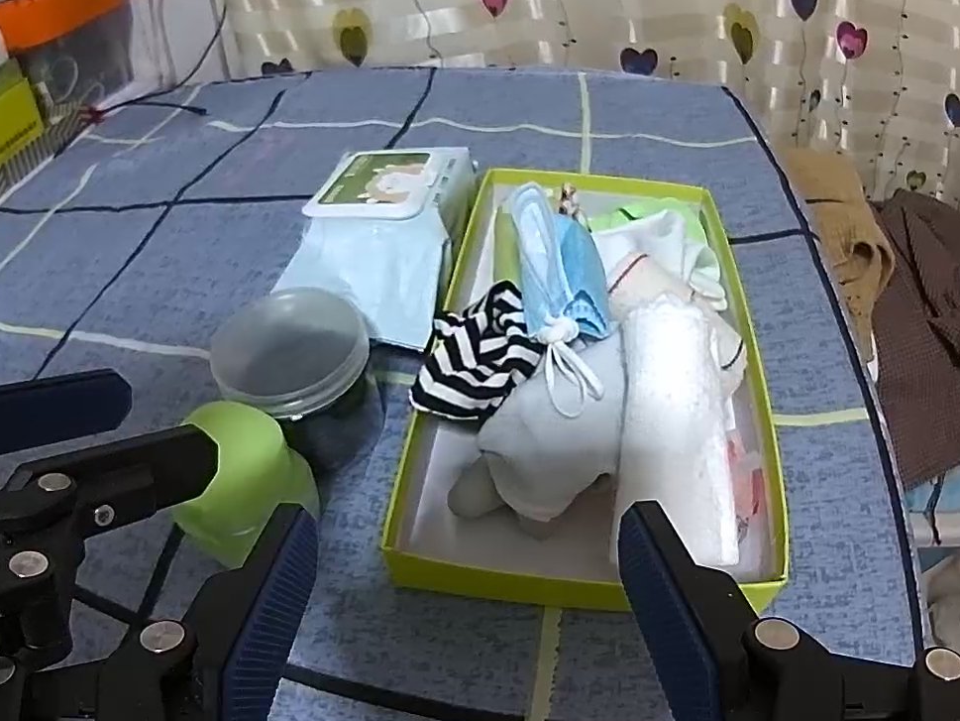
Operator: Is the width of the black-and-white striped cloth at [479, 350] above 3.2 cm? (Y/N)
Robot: Y
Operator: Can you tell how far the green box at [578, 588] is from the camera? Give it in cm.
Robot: approx. 20.7 cm
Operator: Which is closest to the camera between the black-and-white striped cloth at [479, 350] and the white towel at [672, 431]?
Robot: the white towel
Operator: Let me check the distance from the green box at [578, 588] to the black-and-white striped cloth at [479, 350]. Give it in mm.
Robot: approx. 104 mm
